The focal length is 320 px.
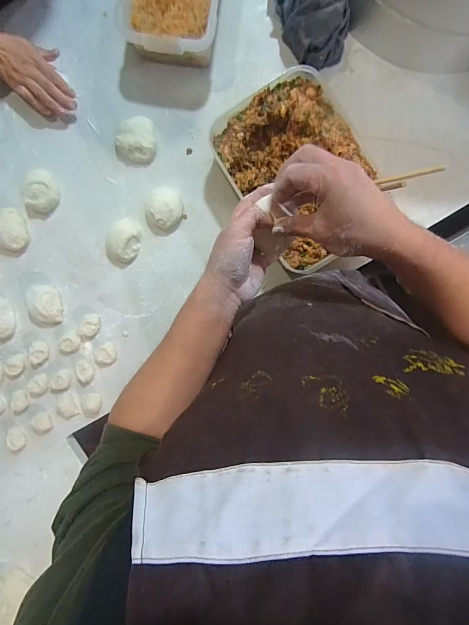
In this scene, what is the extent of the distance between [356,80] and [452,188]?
272 mm

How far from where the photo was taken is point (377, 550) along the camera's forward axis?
0.135 metres

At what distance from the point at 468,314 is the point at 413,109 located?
0.502m

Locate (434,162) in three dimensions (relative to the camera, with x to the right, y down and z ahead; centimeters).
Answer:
(36.8, -27.7, 58.3)

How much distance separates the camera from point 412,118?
23.49 inches

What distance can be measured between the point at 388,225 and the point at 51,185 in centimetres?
64.8

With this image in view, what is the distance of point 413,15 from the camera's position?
1.636ft

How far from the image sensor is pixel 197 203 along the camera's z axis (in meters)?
0.643

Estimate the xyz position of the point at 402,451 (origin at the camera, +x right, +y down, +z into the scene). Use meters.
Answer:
(0.092, 0.076, 0.174)

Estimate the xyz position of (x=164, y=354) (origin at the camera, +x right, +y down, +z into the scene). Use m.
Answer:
(-0.080, 0.048, 0.365)

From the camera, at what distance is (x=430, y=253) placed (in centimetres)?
29.1

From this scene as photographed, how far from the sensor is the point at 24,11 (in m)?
0.630

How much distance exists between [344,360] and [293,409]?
0.072 metres

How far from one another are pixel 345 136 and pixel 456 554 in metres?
0.594

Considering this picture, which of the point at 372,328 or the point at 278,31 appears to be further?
the point at 278,31

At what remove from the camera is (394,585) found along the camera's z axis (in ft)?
0.408

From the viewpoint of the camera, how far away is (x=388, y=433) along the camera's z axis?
0.606ft

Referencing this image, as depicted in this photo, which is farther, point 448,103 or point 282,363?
point 448,103

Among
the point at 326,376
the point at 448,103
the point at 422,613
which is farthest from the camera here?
the point at 448,103

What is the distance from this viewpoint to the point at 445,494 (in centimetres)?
14.9

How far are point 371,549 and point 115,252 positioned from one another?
623 mm

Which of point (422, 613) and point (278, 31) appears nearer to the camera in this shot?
point (422, 613)

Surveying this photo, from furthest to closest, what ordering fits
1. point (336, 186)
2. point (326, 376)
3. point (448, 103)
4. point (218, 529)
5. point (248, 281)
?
point (448, 103) → point (248, 281) → point (336, 186) → point (326, 376) → point (218, 529)
